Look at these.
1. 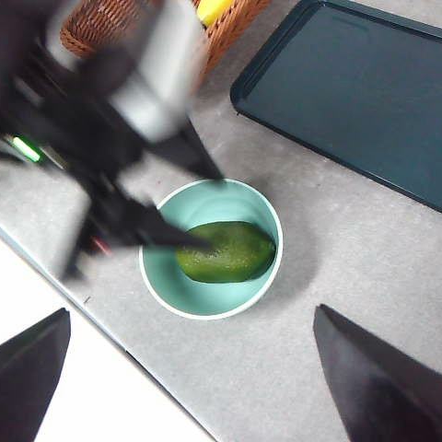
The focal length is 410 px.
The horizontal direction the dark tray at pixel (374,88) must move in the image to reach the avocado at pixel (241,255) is left.
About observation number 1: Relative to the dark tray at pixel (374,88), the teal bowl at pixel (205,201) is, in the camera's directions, 16cm left, 11cm down and 2cm back.
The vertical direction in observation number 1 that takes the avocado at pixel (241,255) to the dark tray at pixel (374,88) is up.
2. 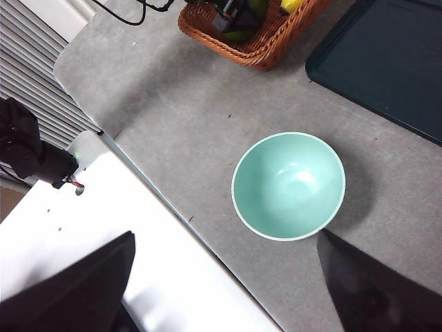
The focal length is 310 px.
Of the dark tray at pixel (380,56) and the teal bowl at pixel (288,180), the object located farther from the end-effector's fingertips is the dark tray.
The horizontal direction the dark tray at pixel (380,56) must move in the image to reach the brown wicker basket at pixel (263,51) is left.
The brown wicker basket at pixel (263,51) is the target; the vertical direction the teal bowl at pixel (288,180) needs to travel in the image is up.
